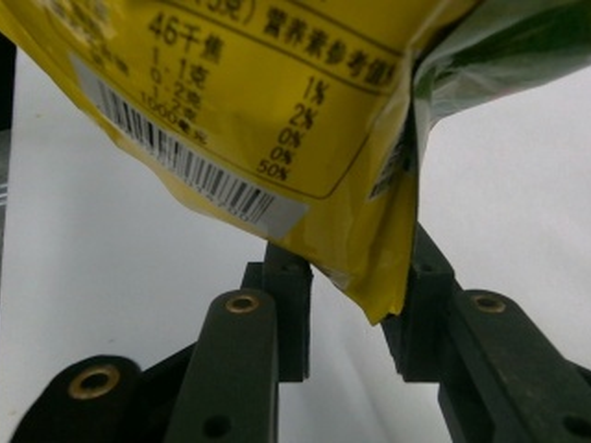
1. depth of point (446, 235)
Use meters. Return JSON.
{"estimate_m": 0.157}
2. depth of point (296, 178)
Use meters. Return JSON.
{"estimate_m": 0.059}
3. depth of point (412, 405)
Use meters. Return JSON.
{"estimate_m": 0.118}
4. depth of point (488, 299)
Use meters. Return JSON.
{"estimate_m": 0.071}
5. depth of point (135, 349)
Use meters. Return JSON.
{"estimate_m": 0.133}
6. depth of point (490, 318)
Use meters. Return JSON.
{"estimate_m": 0.065}
